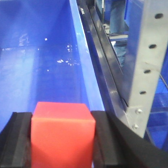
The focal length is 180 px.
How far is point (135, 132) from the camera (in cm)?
40.9
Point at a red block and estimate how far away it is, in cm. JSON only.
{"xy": [63, 133], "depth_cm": 9.6}
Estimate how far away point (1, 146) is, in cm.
8.3
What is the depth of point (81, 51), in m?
0.309
